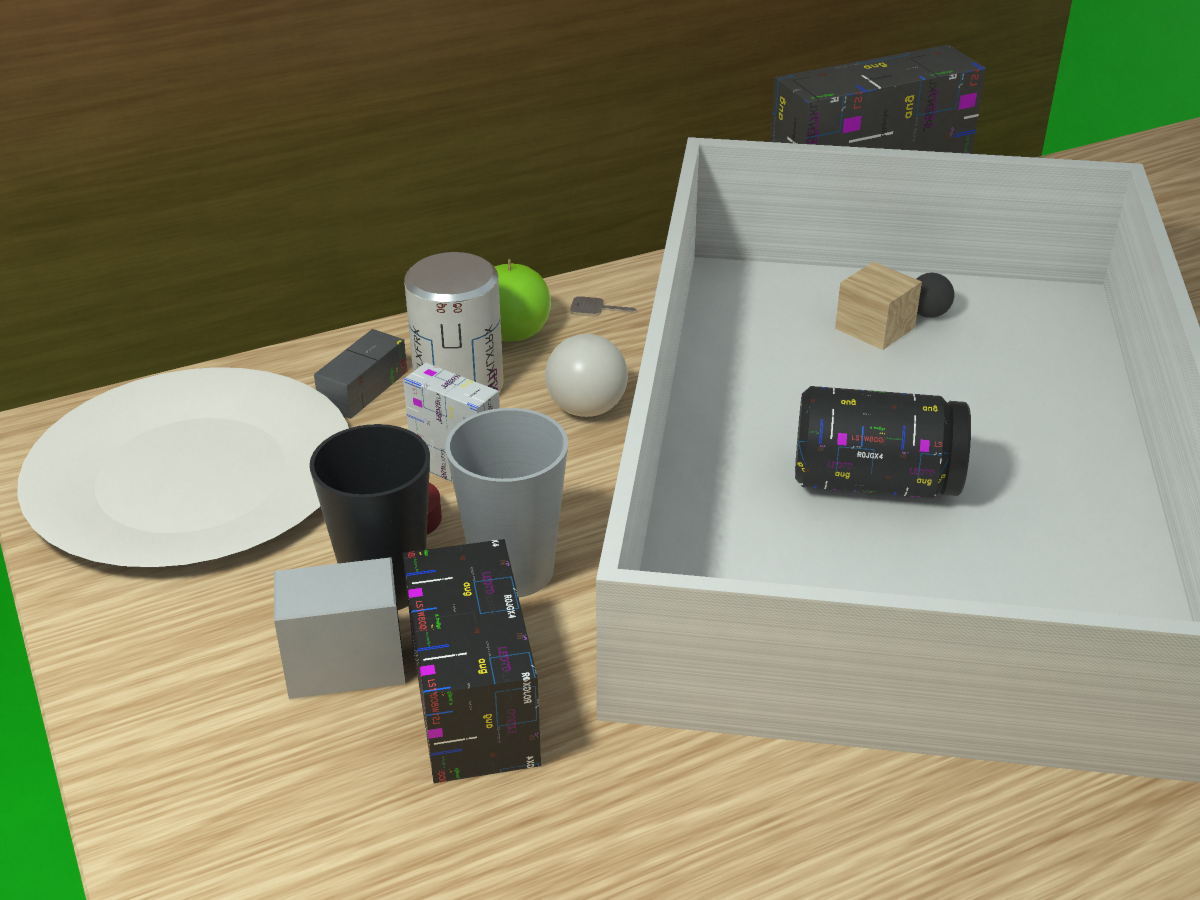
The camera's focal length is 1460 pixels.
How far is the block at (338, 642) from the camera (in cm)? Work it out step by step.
Real size ≈ 8.3 cm
Edge pixels: (330, 565), (344, 691)
Size in the image = sqrt((344 - 330)^2 + (691 - 565)^2) = 127 px
Distance from the camera = focal length * real size / size in the image = 1460 * 8.3 / 127 = 95.4 cm
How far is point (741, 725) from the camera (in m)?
0.909
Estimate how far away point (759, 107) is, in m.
1.741
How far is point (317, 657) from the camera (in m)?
0.920
